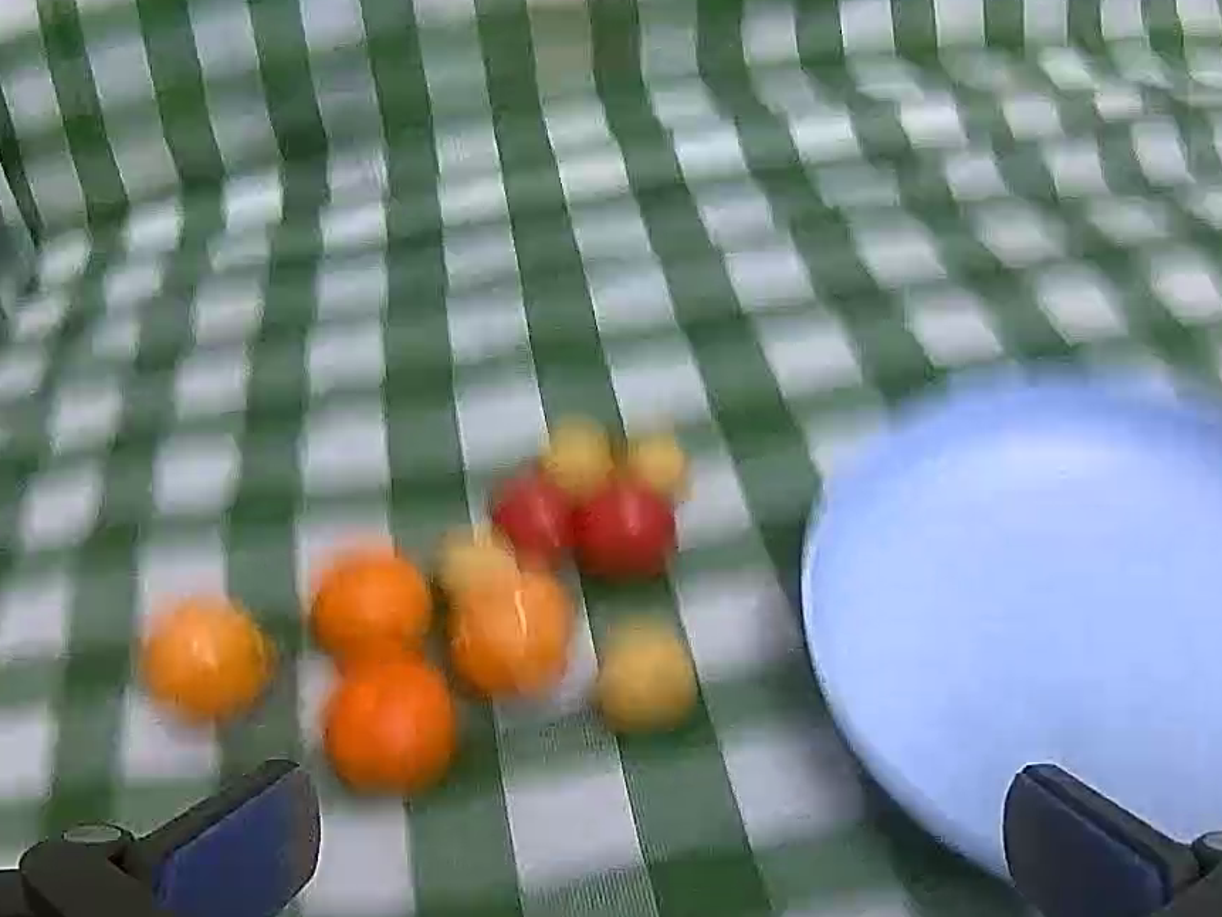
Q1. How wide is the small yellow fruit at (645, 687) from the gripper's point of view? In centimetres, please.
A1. Maybe 2.9 cm.

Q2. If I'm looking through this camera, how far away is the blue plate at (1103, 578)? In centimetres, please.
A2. Around 32.8 cm.

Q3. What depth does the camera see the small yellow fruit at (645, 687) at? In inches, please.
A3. Somewhere near 11.7 in.

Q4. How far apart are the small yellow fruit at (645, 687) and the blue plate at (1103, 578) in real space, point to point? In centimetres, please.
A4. The distance is about 15.6 cm.

